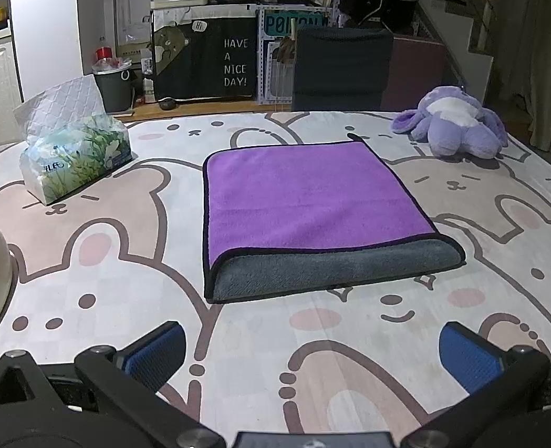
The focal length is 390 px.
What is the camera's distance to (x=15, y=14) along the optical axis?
1.632 metres

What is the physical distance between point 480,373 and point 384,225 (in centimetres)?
40.2

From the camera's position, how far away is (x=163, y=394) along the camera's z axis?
30.2 cm

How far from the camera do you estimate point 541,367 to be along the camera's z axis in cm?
7.5

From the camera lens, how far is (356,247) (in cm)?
44.0

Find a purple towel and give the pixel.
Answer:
[308,199]

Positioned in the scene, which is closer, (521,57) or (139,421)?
(139,421)

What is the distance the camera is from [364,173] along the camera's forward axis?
60.1cm

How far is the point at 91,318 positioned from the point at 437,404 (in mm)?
342

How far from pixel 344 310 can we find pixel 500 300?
18.7 cm

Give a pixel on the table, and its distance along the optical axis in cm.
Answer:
(366, 349), 34.3 cm

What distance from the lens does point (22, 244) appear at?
453 mm

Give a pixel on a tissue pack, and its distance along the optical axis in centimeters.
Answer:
(72, 155), 52.5 centimeters

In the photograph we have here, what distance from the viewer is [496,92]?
2787mm

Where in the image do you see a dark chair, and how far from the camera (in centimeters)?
(341, 68), 136.3 centimeters

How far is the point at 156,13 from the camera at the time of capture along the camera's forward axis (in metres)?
1.943

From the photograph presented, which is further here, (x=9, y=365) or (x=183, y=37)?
(x=183, y=37)

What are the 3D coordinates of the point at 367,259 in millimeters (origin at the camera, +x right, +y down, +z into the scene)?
(100, 39, 418)

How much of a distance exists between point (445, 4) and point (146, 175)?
226.0 cm

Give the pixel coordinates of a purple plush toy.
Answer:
(456, 124)

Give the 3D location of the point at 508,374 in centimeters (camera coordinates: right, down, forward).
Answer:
(5.4, 3.5, 7.5)

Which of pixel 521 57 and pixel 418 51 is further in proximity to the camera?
pixel 521 57
